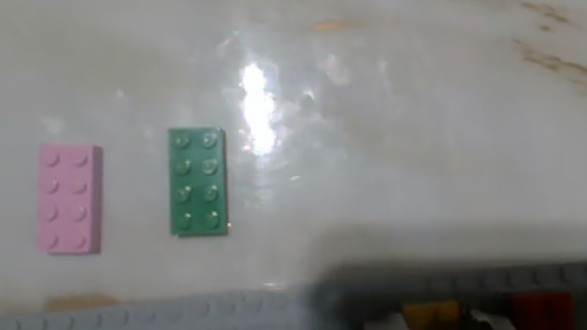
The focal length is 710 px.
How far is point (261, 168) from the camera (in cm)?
22.1
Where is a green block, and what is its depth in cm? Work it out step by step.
Location: (198, 201)
Edge pixels: (196, 128), (199, 234)
Apparent size = √((199 - 196)² + (234 - 128)²) = 106 px
True size ≈ 3.2 cm
Depth = focal length · true size / apparent size = 710 · 3.2 / 106 = 21.4 cm
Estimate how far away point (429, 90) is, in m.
0.223
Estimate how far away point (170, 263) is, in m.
0.220
